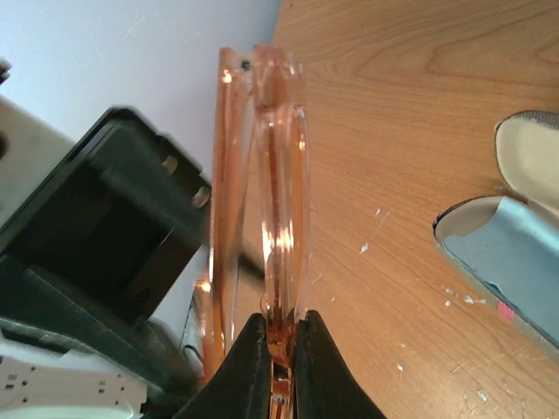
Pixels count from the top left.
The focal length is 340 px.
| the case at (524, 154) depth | 193 millimeters |
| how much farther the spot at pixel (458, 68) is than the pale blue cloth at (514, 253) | 76 millimeters |
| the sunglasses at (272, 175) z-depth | 94 millimeters |
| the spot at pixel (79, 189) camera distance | 127 millimeters |
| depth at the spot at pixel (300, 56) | 527 millimeters |
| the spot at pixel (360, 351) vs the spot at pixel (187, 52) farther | the spot at pixel (187, 52) |
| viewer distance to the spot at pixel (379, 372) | 294 millimeters |
